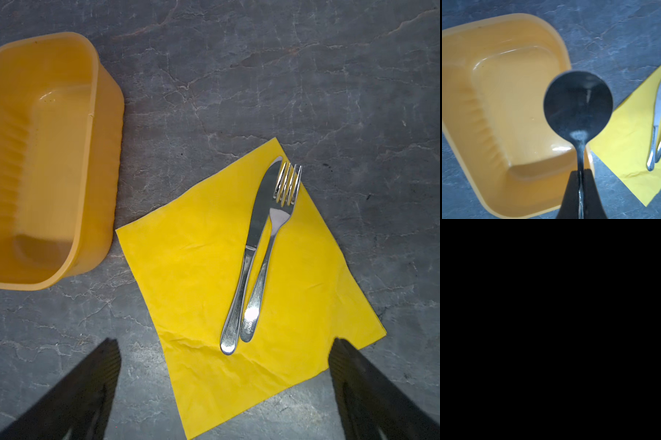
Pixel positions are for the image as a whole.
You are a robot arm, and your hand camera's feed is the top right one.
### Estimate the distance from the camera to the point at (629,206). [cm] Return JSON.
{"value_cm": 26.0}

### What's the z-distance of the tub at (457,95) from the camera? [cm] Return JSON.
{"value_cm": 20.0}

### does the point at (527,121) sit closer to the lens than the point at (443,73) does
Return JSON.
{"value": false}

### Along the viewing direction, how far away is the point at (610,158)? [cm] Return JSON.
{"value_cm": 23.4}

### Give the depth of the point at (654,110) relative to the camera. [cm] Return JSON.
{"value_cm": 20.5}

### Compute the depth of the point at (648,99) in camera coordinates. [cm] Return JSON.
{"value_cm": 20.3}

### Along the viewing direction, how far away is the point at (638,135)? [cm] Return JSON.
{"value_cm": 21.9}

